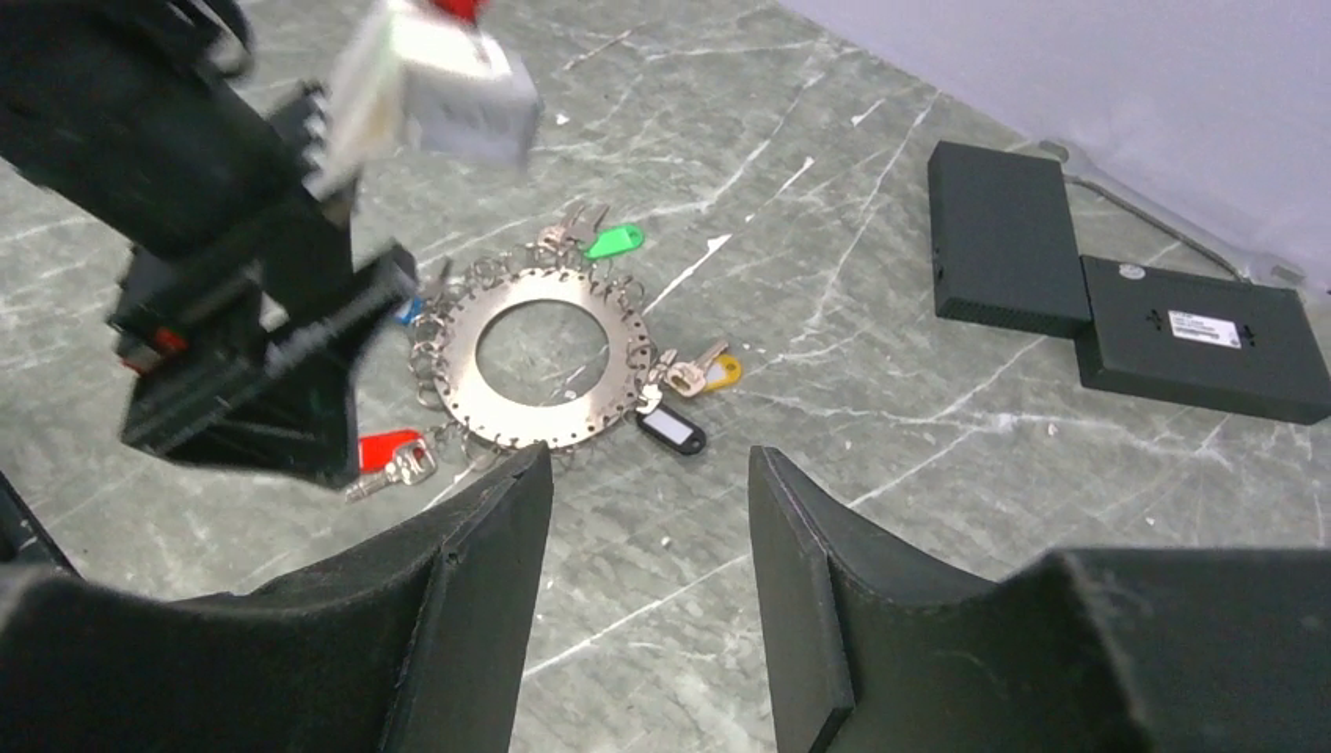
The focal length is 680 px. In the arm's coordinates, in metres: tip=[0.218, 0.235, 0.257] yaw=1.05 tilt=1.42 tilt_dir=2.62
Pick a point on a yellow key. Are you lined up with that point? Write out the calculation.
Yellow key: pixel (719, 374)
Going straight down, the gripper lands at: (646, 653)
Offset right in the image: about 0.043 m
Offset up in the image: about 0.173 m
Image right, in the arm's axes = (cos(yaw), sin(yaw)) = (cos(1.05), sin(1.05)) = (0.498, 0.867)
Image up, in the arm's axes = (-sin(yaw), cos(yaw)) = (-0.867, 0.498)
Move = offset right * image right + offset up * image up = 0.043 * (0.498, 0.867) + 0.173 * (-0.867, 0.498) = (-0.129, 0.123) m
Target = tip + move = (0.218, 0.235) + (-0.129, 0.123) = (0.089, 0.358) m
Distance to move = sqrt((-0.129)^2 + 0.123^2) = 0.178 m
Lined up (within 0.02 m)? 0.178 >= 0.02, so no
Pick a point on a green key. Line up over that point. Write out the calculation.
Green key: pixel (612, 243)
Going straight down, the gripper lands at: (646, 653)
Offset right in the image: about -0.033 m
Offset up in the image: about 0.279 m
Image right, in the arm's axes = (cos(yaw), sin(yaw)) = (cos(1.05), sin(1.05)) = (0.498, 0.867)
Image up, in the arm's axes = (-sin(yaw), cos(yaw)) = (-0.867, 0.498)
Move = offset right * image right + offset up * image up = -0.033 * (0.498, 0.867) + 0.279 * (-0.867, 0.498) = (-0.258, 0.110) m
Target = tip + move = (0.218, 0.235) + (-0.258, 0.110) = (-0.040, 0.345) m
Distance to move = sqrt((-0.258)^2 + 0.110^2) = 0.280 m
Lined up already (within 0.02 m)? 0.280 >= 0.02, so no
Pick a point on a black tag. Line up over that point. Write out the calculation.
Black tag: pixel (675, 427)
Going straight down, the gripper lands at: (646, 653)
Offset right in the image: about 0.014 m
Offset up in the image: about 0.130 m
Image right, in the arm's axes = (cos(yaw), sin(yaw)) = (cos(1.05), sin(1.05)) = (0.498, 0.867)
Image up, in the arm's axes = (-sin(yaw), cos(yaw)) = (-0.867, 0.498)
Move = offset right * image right + offset up * image up = 0.014 * (0.498, 0.867) + 0.130 * (-0.867, 0.498) = (-0.106, 0.077) m
Target = tip + move = (0.218, 0.235) + (-0.106, 0.077) = (0.112, 0.312) m
Distance to move = sqrt((-0.106)^2 + 0.077^2) = 0.131 m
Lined up already (within 0.02 m)? 0.131 >= 0.02, so no
